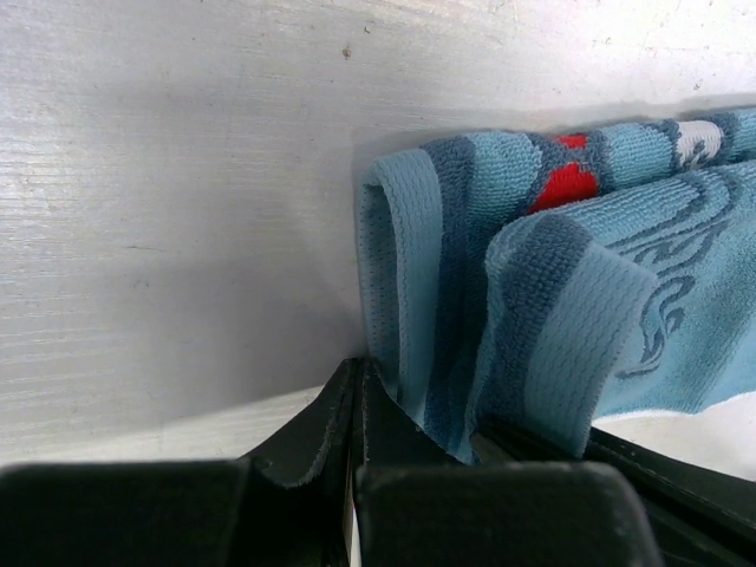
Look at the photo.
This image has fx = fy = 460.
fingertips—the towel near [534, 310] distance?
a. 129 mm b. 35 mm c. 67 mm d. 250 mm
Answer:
c
